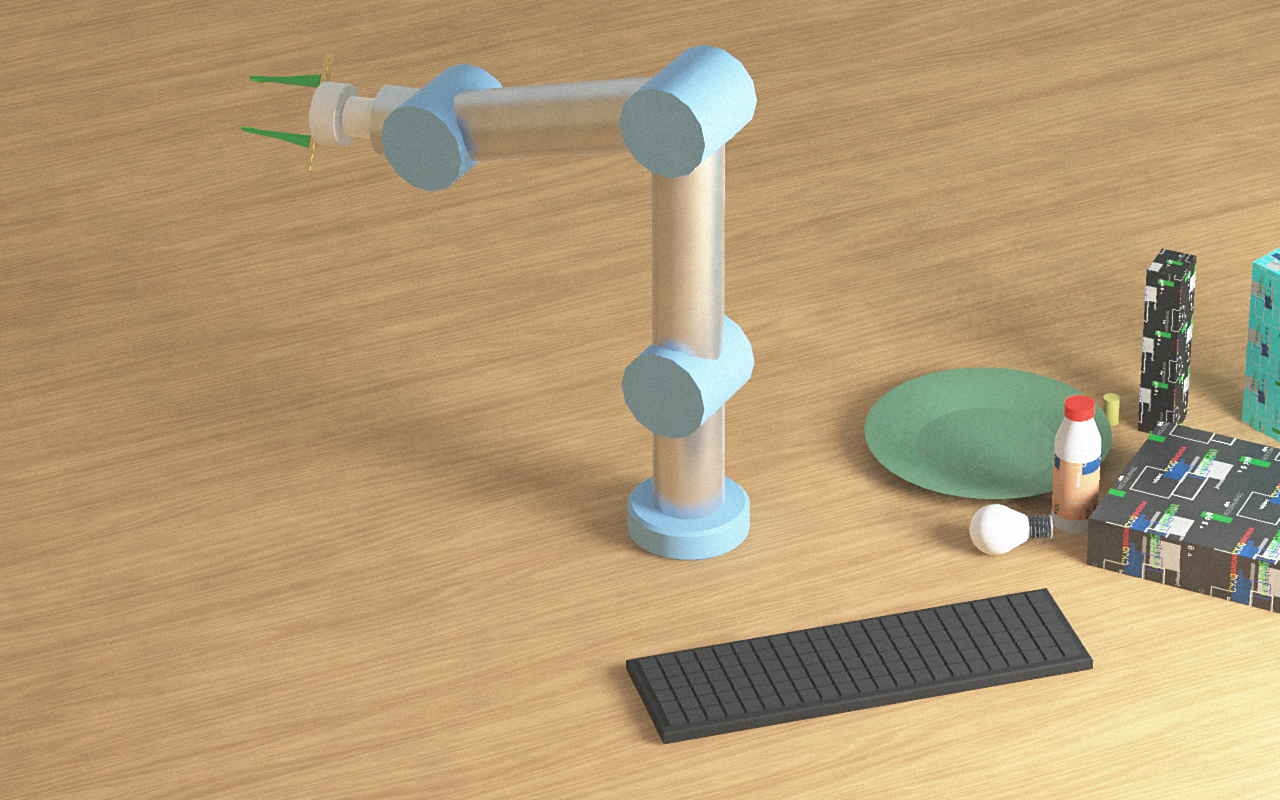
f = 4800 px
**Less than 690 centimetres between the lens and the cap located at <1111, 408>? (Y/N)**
Y

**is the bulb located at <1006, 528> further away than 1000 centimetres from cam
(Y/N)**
N

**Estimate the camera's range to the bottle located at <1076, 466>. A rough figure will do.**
482 centimetres

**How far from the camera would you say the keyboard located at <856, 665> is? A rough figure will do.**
464 centimetres

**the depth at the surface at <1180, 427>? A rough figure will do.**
492 centimetres

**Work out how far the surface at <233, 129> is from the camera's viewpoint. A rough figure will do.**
560 centimetres

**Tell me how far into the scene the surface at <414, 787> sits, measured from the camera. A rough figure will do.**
450 centimetres

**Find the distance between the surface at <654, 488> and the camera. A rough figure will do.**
484 centimetres

